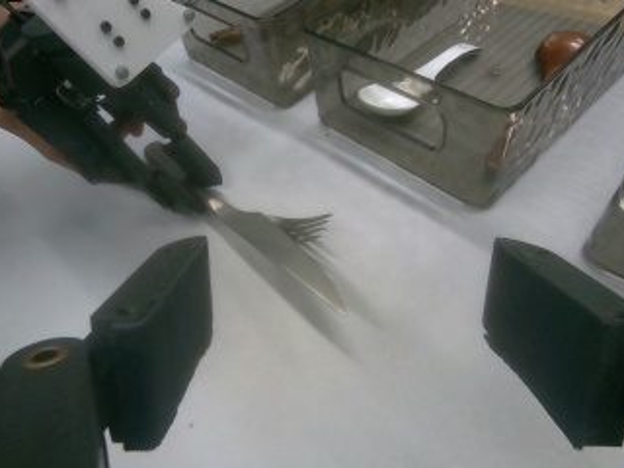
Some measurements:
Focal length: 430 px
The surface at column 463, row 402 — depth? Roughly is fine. 0.20 metres, roughly.
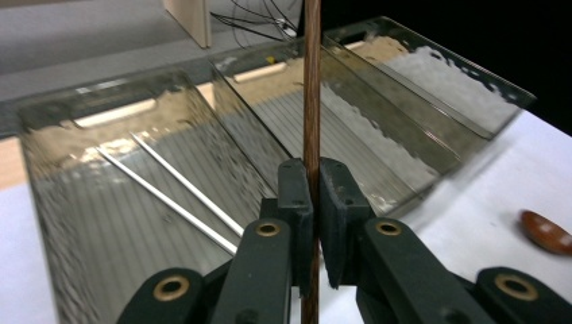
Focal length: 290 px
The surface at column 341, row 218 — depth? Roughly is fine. 0.08 metres, roughly.
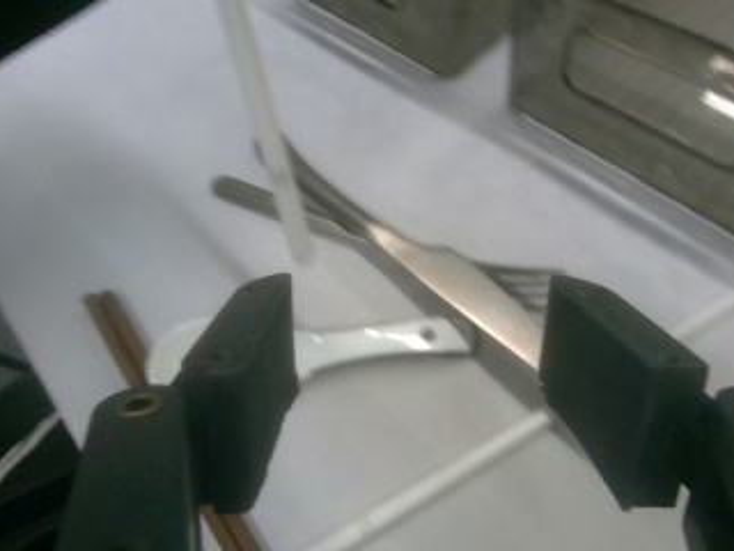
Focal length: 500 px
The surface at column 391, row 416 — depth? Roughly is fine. 0.20 metres, roughly.
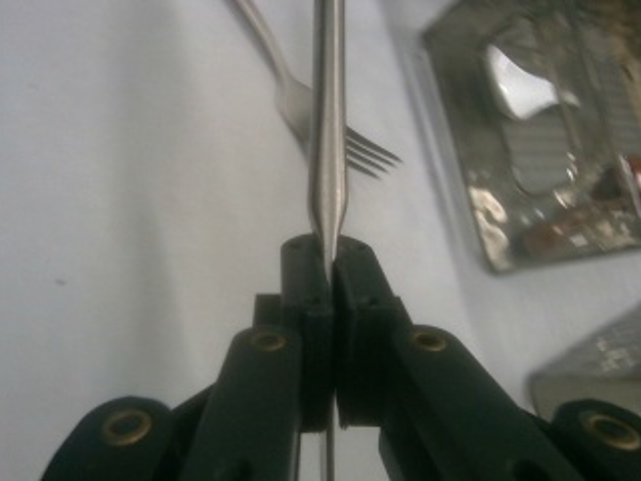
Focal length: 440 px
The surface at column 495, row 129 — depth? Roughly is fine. 0.23 metres, roughly.
